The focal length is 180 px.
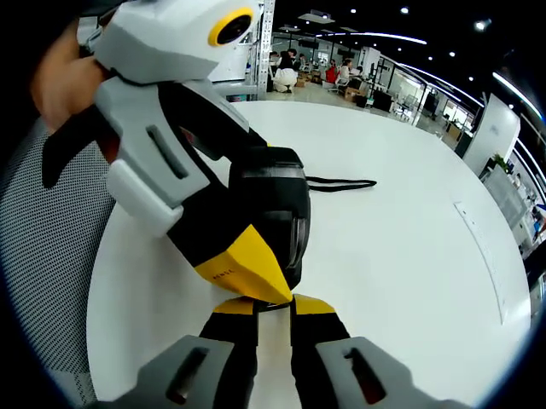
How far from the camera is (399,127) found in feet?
1.573

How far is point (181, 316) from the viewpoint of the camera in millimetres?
105

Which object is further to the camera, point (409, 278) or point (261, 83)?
point (261, 83)

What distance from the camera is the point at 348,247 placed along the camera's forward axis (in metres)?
0.158

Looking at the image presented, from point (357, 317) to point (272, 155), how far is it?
13.4cm

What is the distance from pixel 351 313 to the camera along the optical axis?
11.7 centimetres

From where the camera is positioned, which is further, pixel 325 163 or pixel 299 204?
pixel 325 163

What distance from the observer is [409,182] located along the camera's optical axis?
245 millimetres

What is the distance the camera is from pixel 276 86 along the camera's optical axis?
2.802 meters

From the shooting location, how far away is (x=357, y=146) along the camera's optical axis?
298 mm

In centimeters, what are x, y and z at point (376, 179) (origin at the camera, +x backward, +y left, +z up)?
(-23.5, -15.0, 4.7)

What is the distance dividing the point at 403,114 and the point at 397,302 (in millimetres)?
5532

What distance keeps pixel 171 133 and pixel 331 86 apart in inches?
195.32

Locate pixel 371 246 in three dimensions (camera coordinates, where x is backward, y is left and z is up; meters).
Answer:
(-0.159, -0.095, -0.036)

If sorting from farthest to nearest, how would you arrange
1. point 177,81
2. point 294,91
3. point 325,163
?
point 294,91, point 325,163, point 177,81

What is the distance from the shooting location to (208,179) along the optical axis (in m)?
0.070

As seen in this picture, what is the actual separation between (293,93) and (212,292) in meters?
3.853

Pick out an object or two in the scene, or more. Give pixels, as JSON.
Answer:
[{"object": "mesh chair seat", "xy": [43, 255]}]
